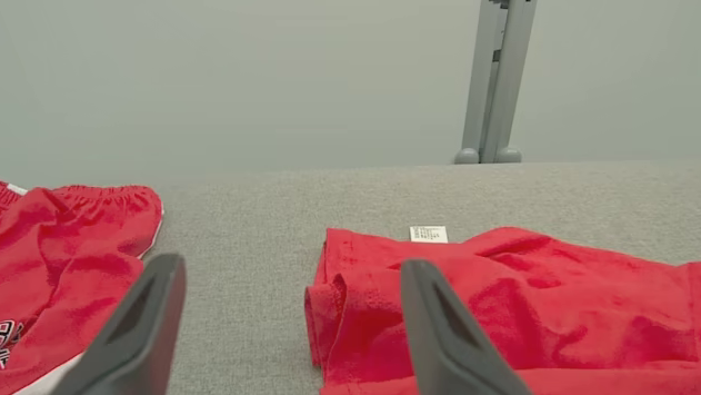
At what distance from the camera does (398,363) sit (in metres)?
0.265

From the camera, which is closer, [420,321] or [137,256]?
[420,321]

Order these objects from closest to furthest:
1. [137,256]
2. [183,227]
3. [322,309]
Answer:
[322,309]
[137,256]
[183,227]

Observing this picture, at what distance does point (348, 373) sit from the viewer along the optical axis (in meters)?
0.270

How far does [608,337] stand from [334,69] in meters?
0.660

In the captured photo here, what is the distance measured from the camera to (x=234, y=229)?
40.4 centimetres

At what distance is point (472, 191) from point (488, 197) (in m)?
0.018

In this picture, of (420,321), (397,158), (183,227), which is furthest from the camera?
(397,158)

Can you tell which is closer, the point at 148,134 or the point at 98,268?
the point at 98,268

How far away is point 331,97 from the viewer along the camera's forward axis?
2.856ft

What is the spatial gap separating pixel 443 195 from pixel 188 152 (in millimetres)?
533

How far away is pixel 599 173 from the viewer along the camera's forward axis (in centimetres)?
53.3

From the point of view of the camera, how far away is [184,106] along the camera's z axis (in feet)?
2.760

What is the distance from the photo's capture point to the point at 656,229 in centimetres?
42.1

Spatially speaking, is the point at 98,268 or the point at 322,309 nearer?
the point at 322,309

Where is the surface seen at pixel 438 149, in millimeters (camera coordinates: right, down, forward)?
(143, -78, 936)

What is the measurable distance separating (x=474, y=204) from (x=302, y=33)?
0.479m

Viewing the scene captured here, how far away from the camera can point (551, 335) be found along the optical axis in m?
0.257

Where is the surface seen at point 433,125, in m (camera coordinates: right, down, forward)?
(0.132, -0.115, 0.915)

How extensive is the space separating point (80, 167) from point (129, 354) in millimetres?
890

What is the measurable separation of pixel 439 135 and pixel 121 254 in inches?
26.64

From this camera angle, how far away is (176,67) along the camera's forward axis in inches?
32.09

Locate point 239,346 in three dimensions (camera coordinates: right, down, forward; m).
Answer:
(-0.061, 0.083, 0.292)
